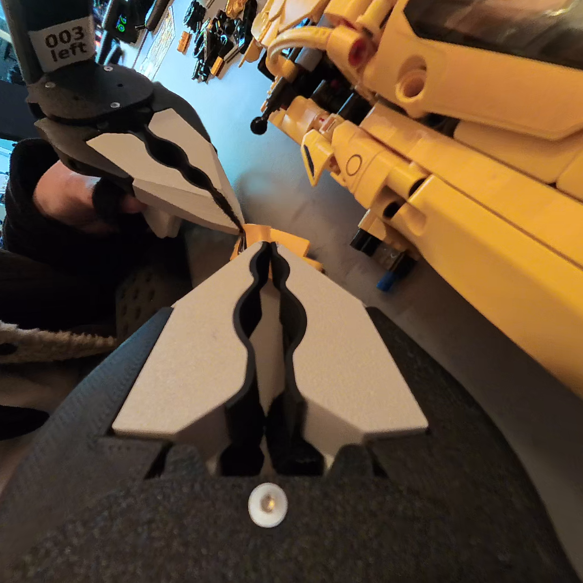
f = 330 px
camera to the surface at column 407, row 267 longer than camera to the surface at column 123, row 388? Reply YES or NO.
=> YES
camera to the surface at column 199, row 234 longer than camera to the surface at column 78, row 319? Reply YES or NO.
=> NO
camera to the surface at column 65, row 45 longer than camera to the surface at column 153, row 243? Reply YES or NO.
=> NO
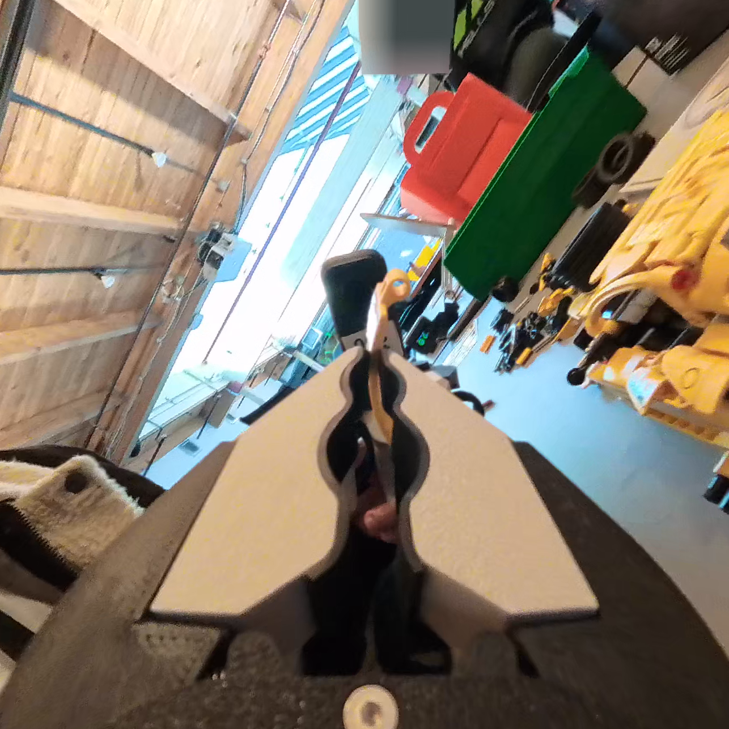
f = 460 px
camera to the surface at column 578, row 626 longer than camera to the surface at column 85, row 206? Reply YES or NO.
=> NO
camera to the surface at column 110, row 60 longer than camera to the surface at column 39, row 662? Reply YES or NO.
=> YES
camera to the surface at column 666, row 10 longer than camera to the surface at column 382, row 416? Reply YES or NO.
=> YES
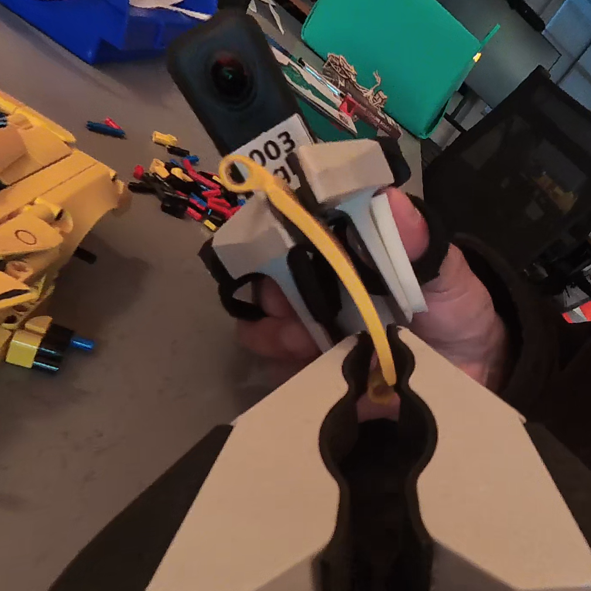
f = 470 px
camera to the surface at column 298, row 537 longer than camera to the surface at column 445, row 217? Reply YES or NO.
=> NO
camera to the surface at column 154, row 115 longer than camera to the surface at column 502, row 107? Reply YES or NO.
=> NO
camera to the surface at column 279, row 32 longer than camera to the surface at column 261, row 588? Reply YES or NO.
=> YES
